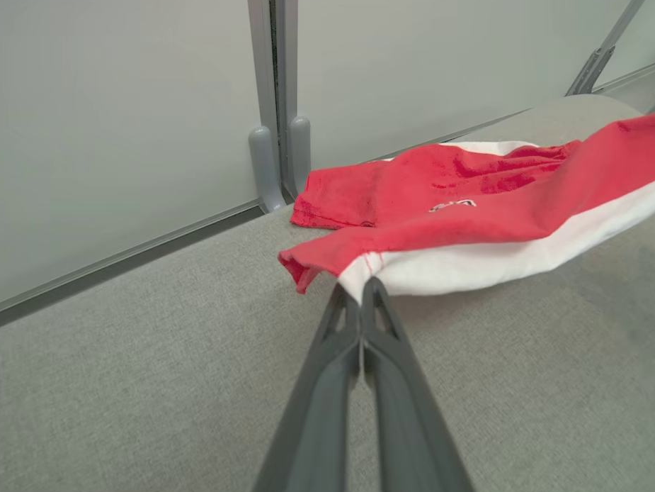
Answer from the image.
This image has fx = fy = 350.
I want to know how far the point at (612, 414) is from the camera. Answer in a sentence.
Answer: The point at (612, 414) sits about 233 mm away.
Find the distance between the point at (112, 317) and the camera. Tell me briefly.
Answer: Approximately 264 mm.
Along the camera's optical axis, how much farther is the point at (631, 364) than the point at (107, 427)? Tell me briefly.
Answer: Looks like 41 mm.
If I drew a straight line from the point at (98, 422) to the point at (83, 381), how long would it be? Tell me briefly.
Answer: Roughly 31 mm in a straight line.
